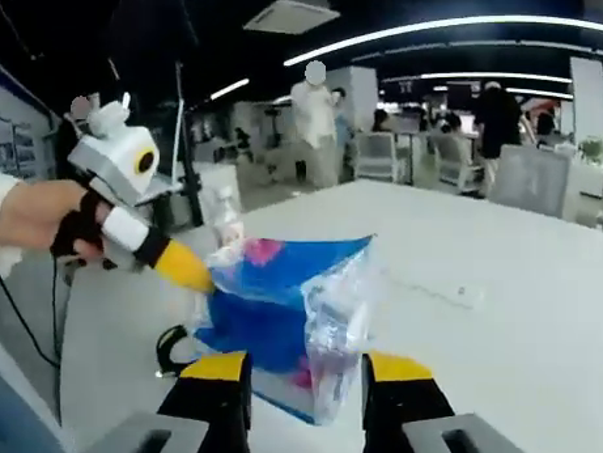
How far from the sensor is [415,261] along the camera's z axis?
51.3cm

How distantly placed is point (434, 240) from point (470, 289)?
20.6cm

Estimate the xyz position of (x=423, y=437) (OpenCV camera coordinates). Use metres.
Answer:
(0.030, 0.052, 0.048)

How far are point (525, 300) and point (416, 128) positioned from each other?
133.42 inches

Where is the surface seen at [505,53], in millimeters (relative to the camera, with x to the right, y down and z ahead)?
(4060, -3475, 3548)

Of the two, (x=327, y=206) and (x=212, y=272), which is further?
(x=327, y=206)

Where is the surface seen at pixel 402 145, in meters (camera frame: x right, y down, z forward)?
(1.229, -0.986, 3.134)

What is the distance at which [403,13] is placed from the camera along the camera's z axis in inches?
115.89

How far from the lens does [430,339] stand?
31.3 centimetres

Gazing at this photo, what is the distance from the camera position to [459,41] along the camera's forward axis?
12.416ft

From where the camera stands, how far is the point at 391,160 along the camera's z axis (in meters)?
2.891

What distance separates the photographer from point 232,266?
0.211 meters

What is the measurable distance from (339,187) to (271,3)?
8.934ft

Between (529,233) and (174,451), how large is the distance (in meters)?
0.810

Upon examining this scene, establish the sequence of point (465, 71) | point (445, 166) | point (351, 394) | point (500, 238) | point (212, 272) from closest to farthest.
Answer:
point (212, 272)
point (351, 394)
point (500, 238)
point (445, 166)
point (465, 71)

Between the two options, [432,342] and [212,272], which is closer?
[212,272]

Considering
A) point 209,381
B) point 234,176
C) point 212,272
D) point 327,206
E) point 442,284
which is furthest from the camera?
point 234,176

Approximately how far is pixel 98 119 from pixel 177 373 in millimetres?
297

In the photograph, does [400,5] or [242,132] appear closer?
[400,5]

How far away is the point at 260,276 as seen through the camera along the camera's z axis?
19.9 cm

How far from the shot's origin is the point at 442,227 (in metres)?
0.649

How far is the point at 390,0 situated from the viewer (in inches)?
102.94

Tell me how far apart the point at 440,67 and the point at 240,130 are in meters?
4.368
